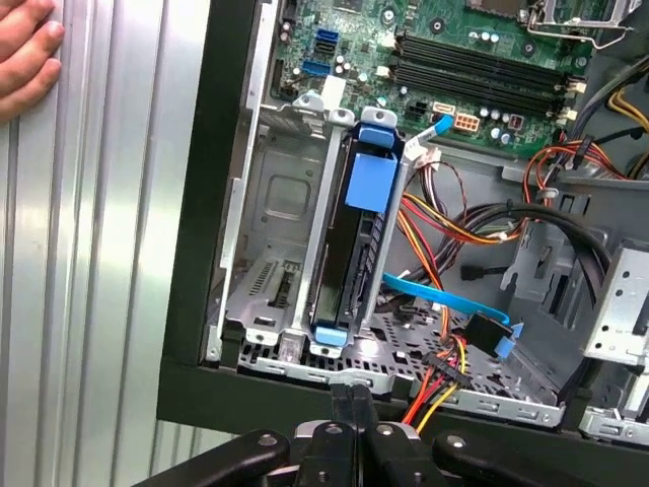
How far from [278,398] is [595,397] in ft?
0.620

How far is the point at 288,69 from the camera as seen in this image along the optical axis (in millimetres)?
317

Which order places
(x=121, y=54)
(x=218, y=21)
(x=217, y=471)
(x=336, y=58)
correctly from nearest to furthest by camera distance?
(x=217, y=471), (x=218, y=21), (x=336, y=58), (x=121, y=54)

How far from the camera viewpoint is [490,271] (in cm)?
36.2

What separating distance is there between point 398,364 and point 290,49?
0.814 ft

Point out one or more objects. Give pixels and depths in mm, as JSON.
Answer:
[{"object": "disk", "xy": [355, 244], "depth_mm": 209}]

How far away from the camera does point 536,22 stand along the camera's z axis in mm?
304

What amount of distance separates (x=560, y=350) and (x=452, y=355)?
4.74 inches

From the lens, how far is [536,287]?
1.022 ft

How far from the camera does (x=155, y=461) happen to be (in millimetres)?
422

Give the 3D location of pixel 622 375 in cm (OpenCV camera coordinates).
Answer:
(16.9, 7.2, 22.5)

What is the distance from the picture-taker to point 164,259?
1.229 ft

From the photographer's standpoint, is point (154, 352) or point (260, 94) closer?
point (260, 94)

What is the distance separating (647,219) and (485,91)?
5.92 inches

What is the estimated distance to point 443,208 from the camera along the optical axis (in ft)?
1.048

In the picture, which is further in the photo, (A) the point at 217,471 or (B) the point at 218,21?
(B) the point at 218,21

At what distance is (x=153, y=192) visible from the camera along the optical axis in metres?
0.361

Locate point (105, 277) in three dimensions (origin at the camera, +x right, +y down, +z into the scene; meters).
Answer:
(-0.208, 0.027, 0.378)
